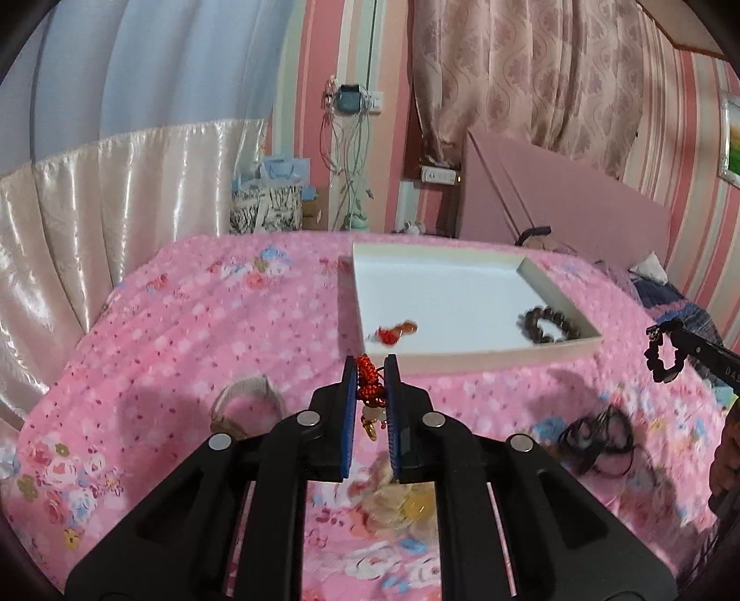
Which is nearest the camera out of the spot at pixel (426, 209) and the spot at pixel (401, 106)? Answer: spot at pixel (401, 106)
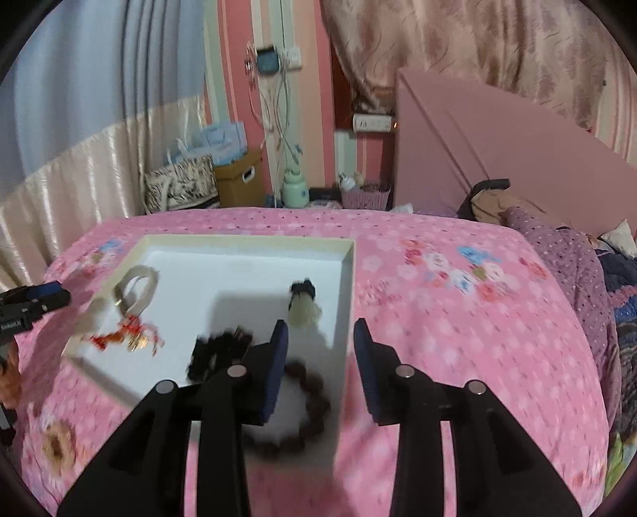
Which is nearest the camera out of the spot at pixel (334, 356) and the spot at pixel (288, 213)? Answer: spot at pixel (334, 356)
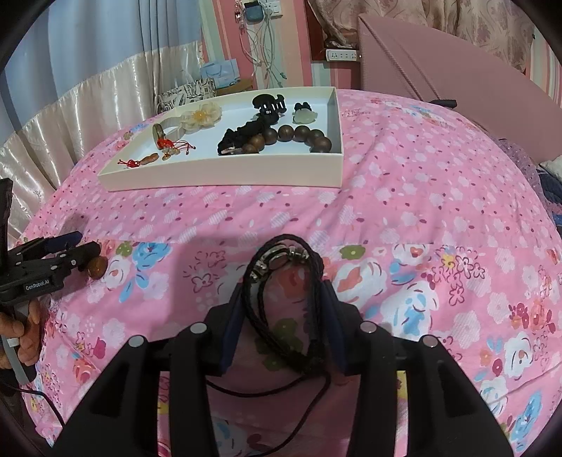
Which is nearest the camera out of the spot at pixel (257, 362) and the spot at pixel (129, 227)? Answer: spot at pixel (257, 362)
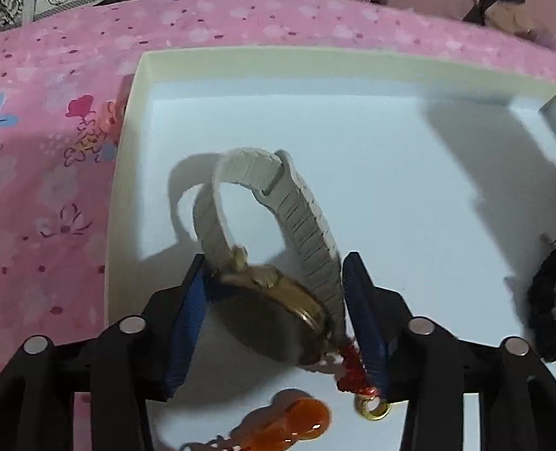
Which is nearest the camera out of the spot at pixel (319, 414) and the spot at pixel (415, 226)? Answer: spot at pixel (319, 414)
